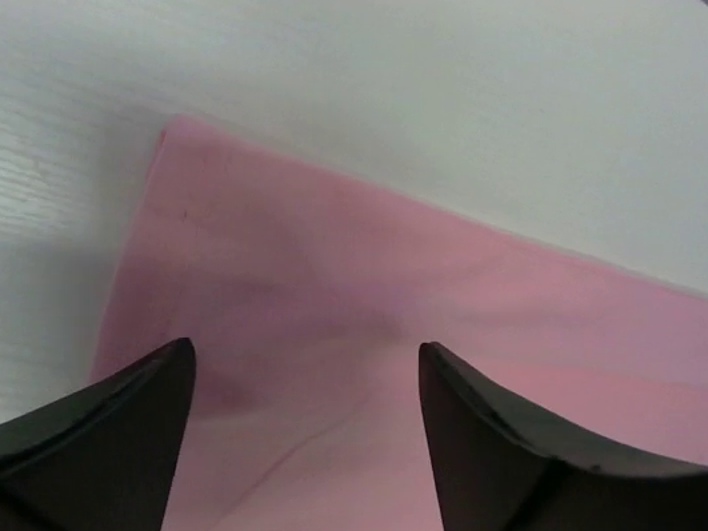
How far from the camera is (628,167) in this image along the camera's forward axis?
222 millimetres

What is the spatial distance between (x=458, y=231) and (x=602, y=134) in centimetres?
7.5

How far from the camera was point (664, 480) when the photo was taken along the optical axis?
0.043m

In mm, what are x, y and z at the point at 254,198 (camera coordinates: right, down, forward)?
(-31, -20, 160)

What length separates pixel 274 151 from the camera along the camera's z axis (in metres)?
0.160

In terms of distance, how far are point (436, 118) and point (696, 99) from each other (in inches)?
5.09

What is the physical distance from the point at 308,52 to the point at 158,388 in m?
0.107

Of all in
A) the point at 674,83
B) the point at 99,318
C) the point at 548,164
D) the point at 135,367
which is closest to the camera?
the point at 135,367

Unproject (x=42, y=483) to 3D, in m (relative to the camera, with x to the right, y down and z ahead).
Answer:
(-0.042, 0.030, 0.067)

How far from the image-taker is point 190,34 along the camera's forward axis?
0.145 metres

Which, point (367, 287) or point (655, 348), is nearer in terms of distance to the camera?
point (367, 287)

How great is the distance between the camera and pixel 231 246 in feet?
0.521

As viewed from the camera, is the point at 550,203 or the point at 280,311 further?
the point at 550,203

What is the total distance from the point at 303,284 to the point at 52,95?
8.8 centimetres

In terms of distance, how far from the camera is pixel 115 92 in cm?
14.0

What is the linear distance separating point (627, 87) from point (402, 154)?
0.104 m

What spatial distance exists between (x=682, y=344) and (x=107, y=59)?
0.268 metres

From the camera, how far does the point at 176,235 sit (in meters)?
0.152

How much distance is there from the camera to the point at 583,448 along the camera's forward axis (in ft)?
0.246

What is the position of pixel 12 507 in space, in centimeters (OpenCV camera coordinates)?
(-4.2, 3.0, 6.0)

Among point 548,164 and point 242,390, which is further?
point 548,164

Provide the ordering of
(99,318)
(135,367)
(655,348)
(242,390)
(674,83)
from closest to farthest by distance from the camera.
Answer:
(135,367), (99,318), (242,390), (674,83), (655,348)

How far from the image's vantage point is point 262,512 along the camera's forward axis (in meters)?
0.177
